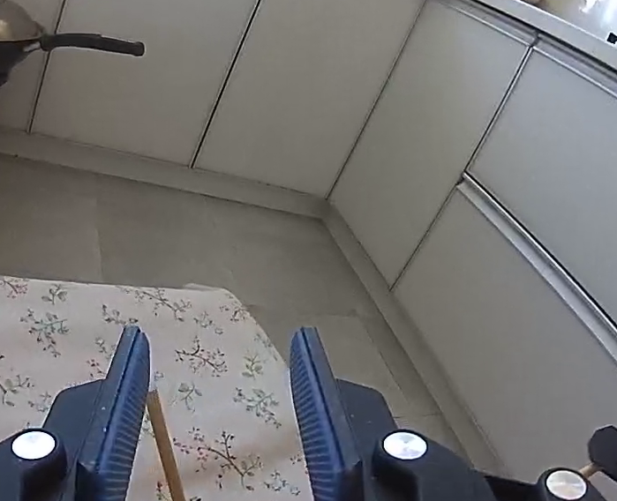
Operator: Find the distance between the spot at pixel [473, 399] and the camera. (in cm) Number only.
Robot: 99.8
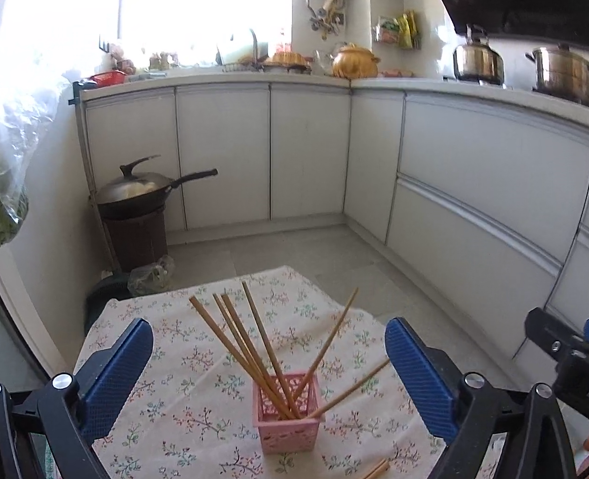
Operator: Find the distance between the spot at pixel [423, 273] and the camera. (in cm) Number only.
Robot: 100.8
